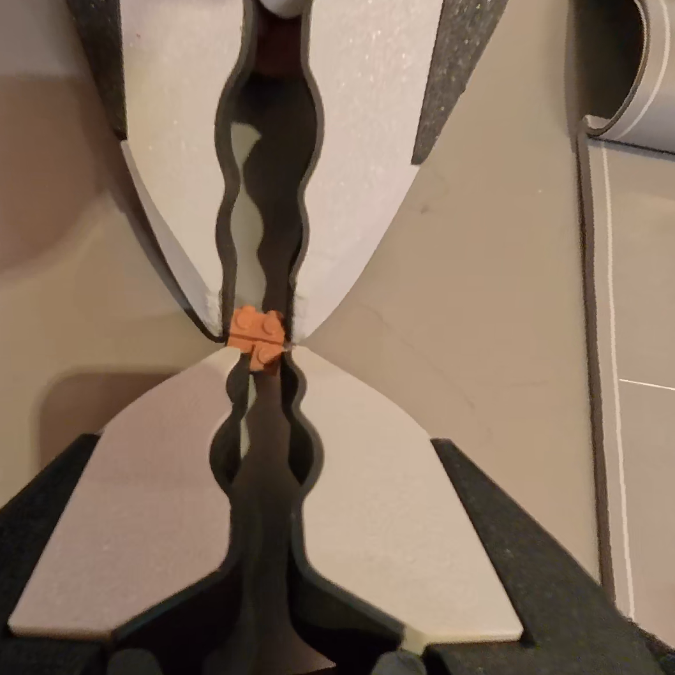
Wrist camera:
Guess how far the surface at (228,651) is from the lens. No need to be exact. 5 in
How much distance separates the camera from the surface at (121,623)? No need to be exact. 2 in
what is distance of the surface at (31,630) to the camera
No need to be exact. 2 in
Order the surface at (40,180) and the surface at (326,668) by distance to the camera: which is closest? the surface at (326,668)
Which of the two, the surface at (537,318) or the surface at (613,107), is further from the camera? the surface at (613,107)
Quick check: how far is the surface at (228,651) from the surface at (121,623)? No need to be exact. 3 in
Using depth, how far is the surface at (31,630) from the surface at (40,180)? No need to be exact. 6 in
